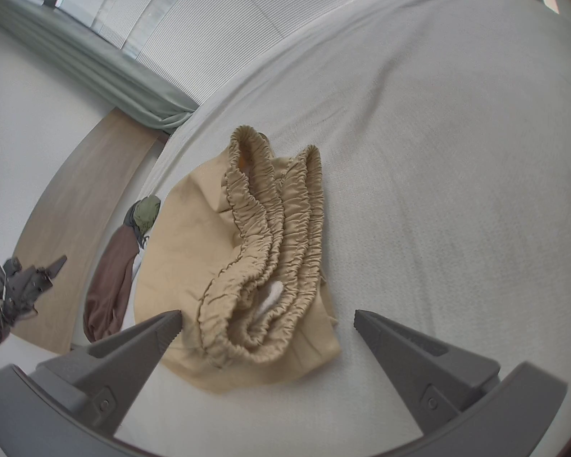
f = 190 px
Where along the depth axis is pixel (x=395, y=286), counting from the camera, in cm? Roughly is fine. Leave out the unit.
9
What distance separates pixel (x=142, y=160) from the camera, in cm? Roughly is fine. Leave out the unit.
95
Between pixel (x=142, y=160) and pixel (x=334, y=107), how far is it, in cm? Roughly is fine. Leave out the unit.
128
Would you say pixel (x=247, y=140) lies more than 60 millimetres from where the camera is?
Yep
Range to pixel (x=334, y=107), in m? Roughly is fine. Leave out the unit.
0.18
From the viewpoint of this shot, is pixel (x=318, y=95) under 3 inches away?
Nope
